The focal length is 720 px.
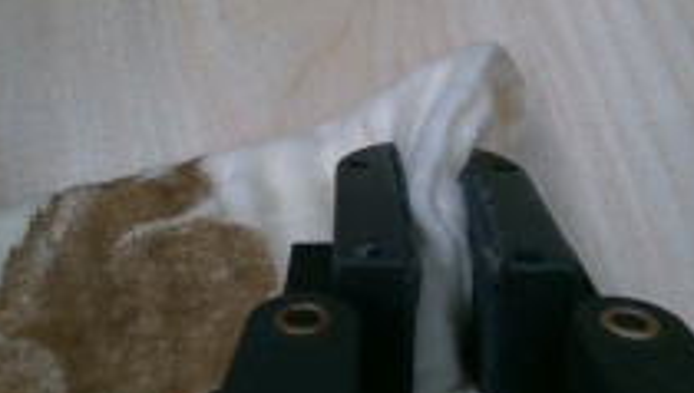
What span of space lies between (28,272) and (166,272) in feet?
0.062

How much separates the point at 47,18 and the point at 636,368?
126mm

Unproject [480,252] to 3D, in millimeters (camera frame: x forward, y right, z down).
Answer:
(84, 16, 6)

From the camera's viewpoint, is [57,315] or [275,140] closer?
[57,315]

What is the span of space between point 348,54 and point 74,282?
0.209ft

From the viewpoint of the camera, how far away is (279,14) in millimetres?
136

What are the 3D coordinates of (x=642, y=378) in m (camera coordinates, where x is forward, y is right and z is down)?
(0.062, 0.025, 0.015)

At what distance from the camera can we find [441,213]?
94mm

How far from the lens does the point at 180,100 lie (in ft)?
0.430

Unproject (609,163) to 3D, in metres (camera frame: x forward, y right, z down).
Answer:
(0.119, 0.044, -0.006)

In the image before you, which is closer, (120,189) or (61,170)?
(120,189)

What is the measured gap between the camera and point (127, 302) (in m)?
0.092

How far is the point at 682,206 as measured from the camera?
116 millimetres

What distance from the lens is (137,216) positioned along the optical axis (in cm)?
9.5

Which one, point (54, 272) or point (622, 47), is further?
point (622, 47)

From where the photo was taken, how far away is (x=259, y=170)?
0.318 ft

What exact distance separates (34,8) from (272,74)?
0.053m

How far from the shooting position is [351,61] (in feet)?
0.428

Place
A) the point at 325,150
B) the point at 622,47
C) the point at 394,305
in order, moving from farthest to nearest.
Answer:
1. the point at 622,47
2. the point at 325,150
3. the point at 394,305

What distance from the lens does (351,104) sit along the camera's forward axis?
119mm

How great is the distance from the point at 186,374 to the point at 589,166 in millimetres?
72

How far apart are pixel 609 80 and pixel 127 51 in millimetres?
89

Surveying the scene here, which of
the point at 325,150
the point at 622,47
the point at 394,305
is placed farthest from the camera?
the point at 622,47
